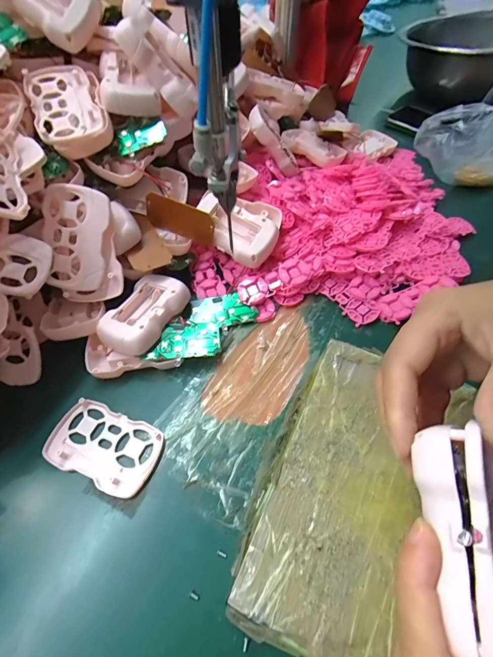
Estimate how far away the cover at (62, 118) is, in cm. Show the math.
Edges: (55, 65), (83, 158)
Physical size ≈ 8.8 cm
Size in the image = √((83 - 55)² + (158 - 65)²) = 97 px
Focal length ≈ 340 px
Distance = focal length · physical size / size in the image = 340 · 8.8 / 97 = 30.8 cm
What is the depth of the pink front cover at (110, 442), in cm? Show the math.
Edges: (59, 421), (153, 471)
Physical size ≈ 8.4 cm
Size in the image = √((153 - 59)² + (471 - 421)²) = 106 px
Distance = focal length · physical size / size in the image = 340 · 8.4 / 106 = 26.9 cm
